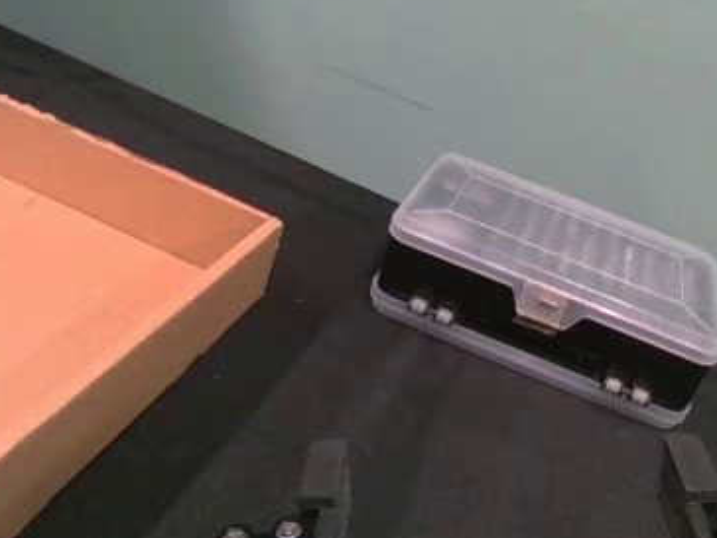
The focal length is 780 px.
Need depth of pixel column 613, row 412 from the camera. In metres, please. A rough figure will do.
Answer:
0.35 metres
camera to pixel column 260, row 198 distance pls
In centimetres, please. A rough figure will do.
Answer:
42 centimetres
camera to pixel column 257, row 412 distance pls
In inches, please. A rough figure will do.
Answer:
12 inches
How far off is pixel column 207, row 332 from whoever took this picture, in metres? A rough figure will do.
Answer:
0.31 metres
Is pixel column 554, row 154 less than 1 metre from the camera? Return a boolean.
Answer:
True
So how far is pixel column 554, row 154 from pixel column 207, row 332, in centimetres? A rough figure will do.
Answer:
45 centimetres
